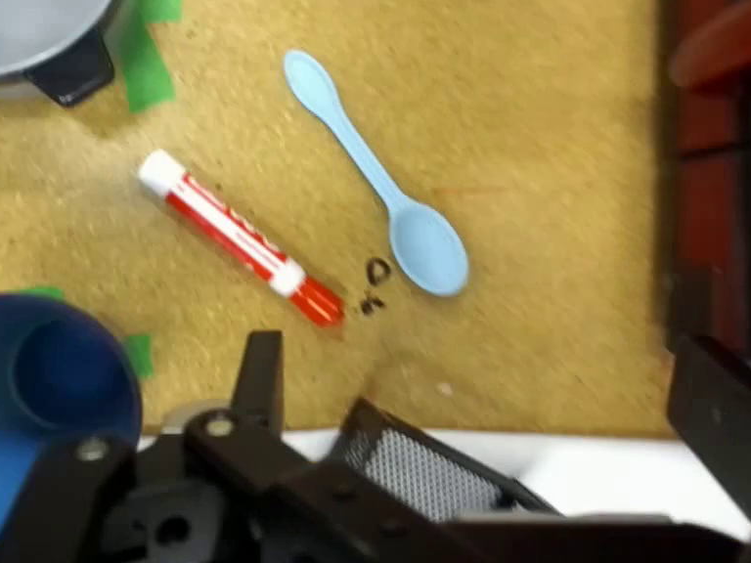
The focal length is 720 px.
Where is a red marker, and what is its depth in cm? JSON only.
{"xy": [241, 241], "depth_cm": 34.9}
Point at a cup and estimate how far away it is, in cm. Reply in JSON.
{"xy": [1, 403], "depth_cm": 32.2}
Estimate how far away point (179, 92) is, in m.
0.351
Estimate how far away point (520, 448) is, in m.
0.386
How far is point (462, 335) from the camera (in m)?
0.381
